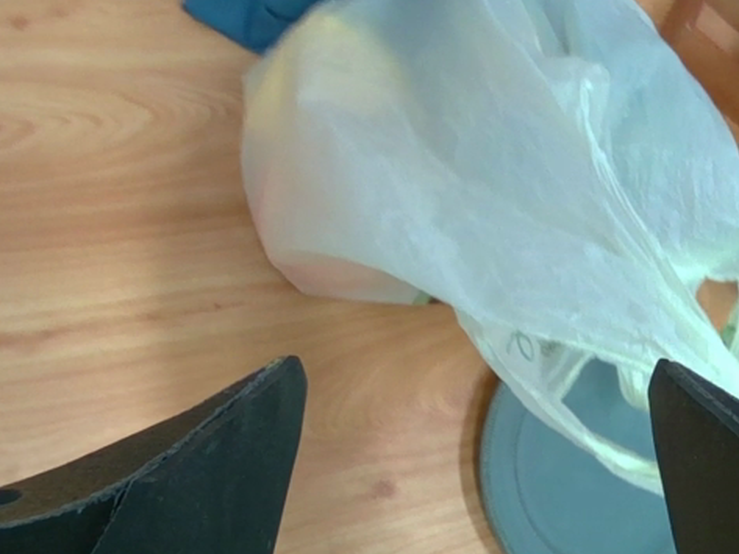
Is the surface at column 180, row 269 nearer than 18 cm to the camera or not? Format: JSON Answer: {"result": false}
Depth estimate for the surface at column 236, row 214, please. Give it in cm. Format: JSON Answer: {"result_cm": 45.5}
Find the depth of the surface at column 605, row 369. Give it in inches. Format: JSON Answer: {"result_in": 19.8}
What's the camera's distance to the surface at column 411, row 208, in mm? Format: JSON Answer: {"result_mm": 305}
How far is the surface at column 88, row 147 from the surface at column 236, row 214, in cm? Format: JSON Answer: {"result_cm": 9.3}
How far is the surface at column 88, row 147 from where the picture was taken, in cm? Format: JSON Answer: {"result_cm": 44.0}
